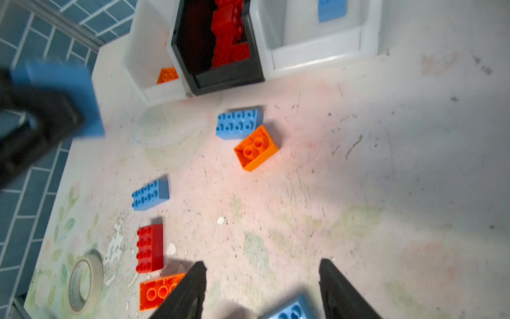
> Give the position of the tape roll in the camera frame (x right, y up, z backward), in millimeters.
(-338, -246, -341)
